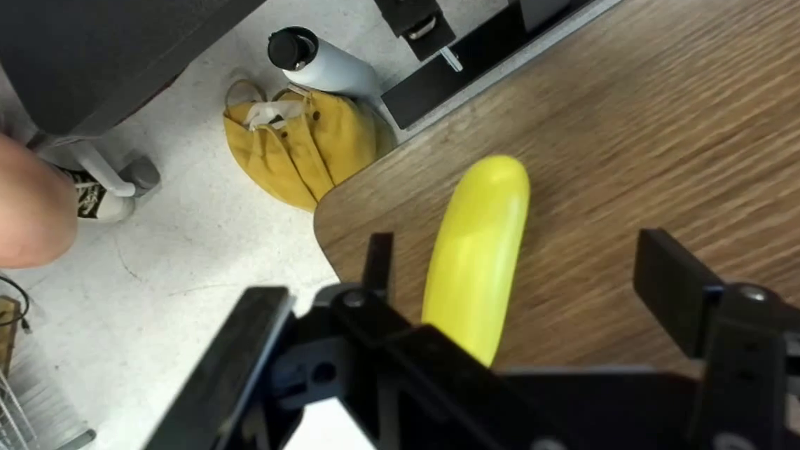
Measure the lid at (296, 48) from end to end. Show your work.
Actual size ~ 6.1 cm
Edges: (267, 48), (316, 48)
Apparent size = 316 - 267 = 49 px
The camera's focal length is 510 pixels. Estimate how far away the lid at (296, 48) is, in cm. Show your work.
Depth = focal length * actual size / apparent size = 510 * 6.1 / 49 = 63.5 cm
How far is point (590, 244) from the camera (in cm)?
19.0
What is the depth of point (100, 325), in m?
1.064
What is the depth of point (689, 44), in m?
0.180
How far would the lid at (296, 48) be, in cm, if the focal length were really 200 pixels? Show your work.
Depth = focal length * actual size / apparent size = 200 * 6.1 / 49 = 24.9 cm
